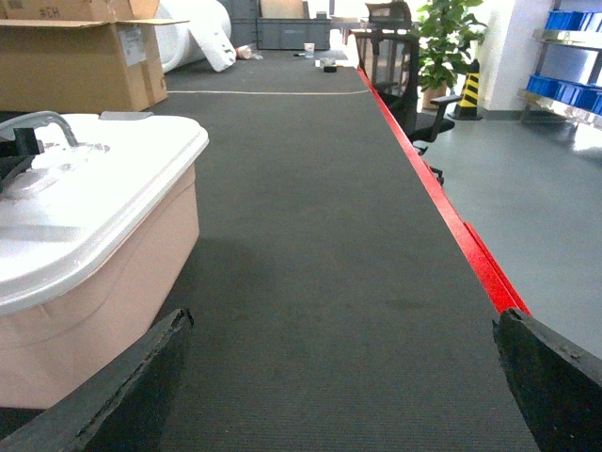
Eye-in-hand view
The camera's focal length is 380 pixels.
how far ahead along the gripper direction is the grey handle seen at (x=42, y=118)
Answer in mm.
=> Along the gripper's pointing direction, the grey handle seen at (x=42, y=118) lies ahead of the fingertips by 268 mm.
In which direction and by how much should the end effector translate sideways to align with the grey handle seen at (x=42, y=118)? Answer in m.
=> The lateral offset of the grey handle seen at (x=42, y=118) from the gripper fingertips is 0.253 m to the left.
